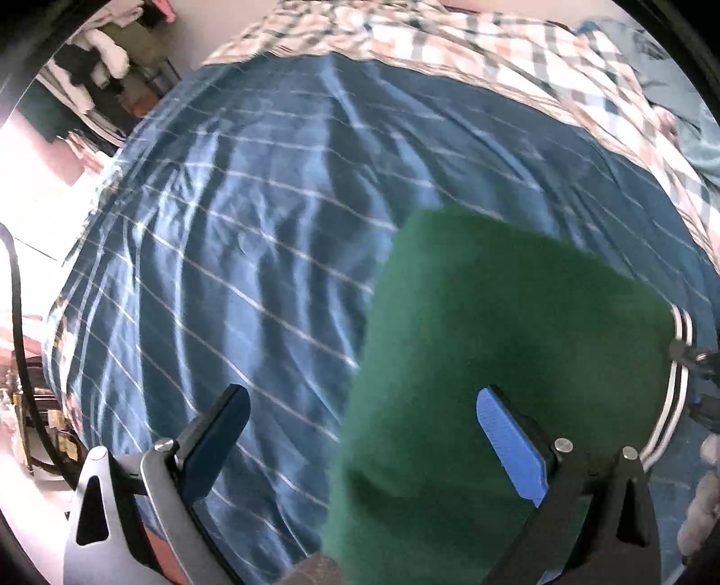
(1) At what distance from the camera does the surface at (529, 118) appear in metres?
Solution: Somewhere near 0.278 metres.
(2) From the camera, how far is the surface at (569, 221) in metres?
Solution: Approximately 0.229 metres.
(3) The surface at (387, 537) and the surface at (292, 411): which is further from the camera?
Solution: The surface at (292, 411).
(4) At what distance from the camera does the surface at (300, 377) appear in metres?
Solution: It's roughly 0.226 metres from the lens.
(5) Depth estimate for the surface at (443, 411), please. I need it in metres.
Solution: I'd estimate 0.135 metres.
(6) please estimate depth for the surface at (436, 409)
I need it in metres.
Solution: 0.136 metres, roughly.
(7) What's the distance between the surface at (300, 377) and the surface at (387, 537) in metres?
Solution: Looks like 0.147 metres.
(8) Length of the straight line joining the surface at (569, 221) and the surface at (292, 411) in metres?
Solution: They're about 0.340 metres apart.
